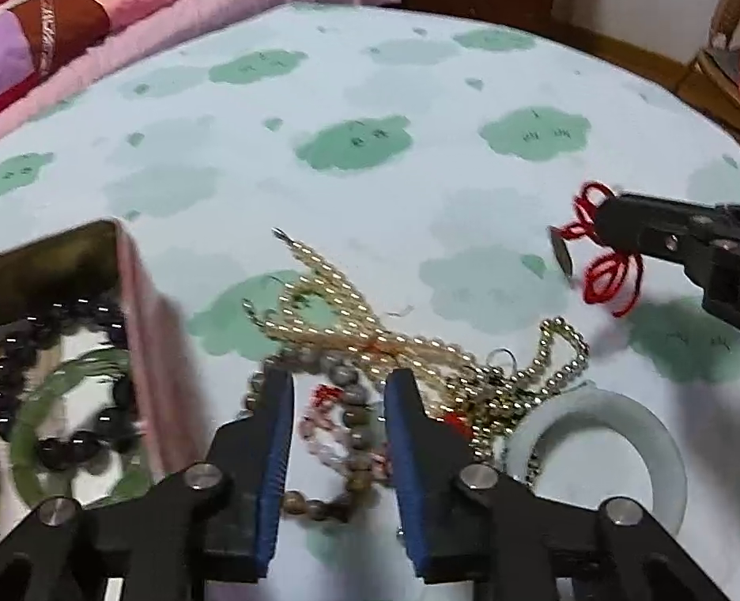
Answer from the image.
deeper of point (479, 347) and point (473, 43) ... point (473, 43)
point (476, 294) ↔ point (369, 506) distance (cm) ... 9.8
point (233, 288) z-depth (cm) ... 20.9
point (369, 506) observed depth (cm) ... 15.2
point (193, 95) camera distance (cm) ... 29.8
